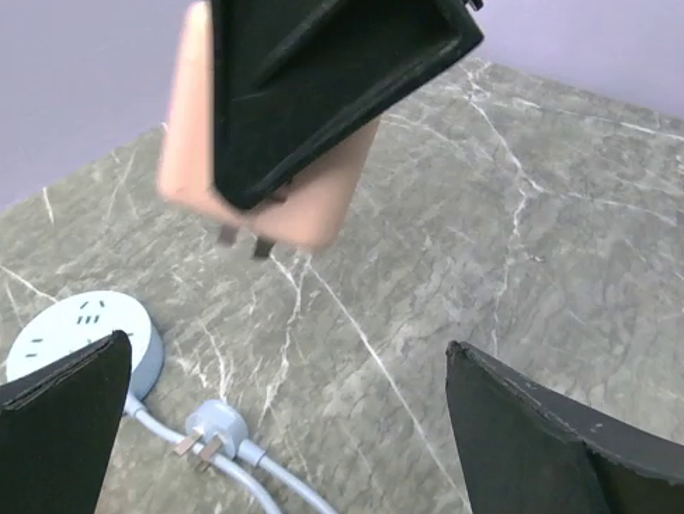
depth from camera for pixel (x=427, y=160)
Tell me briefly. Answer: Approximately 21.3 in.
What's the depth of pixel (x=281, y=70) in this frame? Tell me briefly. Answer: About 5.2 in.
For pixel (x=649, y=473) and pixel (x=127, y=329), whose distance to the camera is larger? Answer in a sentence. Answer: Pixel (x=127, y=329) lies farther out.
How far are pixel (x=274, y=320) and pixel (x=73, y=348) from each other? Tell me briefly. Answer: Close to 5.6 in.
